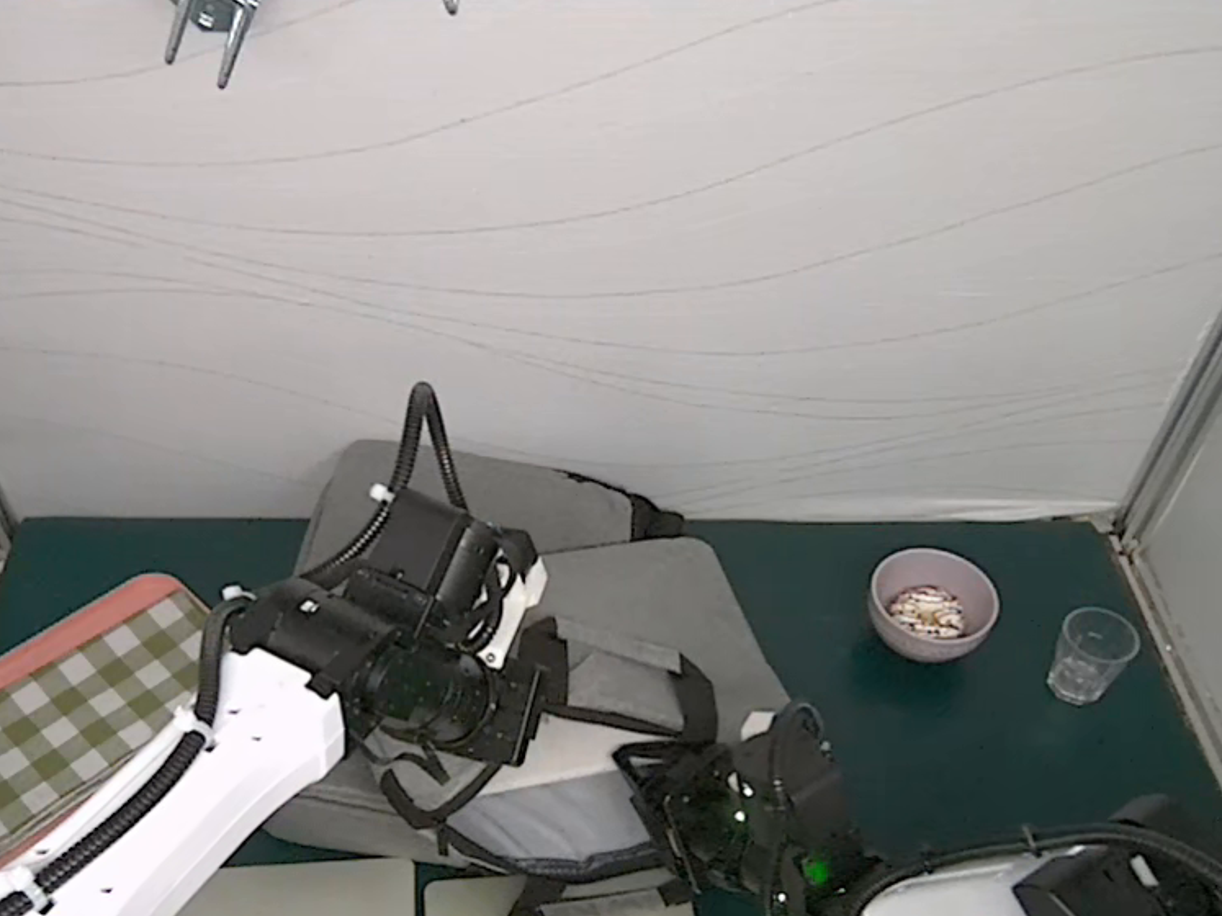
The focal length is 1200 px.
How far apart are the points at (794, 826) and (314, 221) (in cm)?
63.0
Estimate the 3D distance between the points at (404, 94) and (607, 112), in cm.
15.6
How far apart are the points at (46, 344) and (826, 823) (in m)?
0.809
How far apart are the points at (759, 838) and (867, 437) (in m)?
0.565
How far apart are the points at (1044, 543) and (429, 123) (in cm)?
76.3
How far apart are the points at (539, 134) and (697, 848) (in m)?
0.560
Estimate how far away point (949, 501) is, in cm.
124.9
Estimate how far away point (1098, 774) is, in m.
1.086
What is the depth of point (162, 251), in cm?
102.0
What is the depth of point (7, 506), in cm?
124.2
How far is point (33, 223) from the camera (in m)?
1.000
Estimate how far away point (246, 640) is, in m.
0.574
